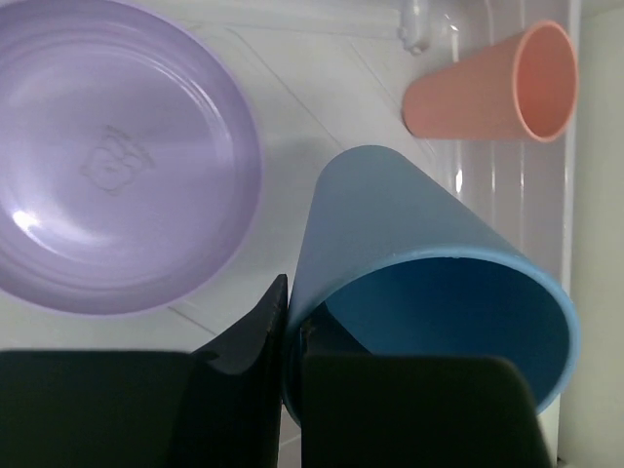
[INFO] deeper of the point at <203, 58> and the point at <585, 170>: the point at <585, 170>
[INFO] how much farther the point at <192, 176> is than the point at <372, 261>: 191 millimeters
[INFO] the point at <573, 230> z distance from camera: 602 millimeters
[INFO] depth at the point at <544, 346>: 116 millimeters
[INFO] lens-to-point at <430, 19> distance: 382 millimeters
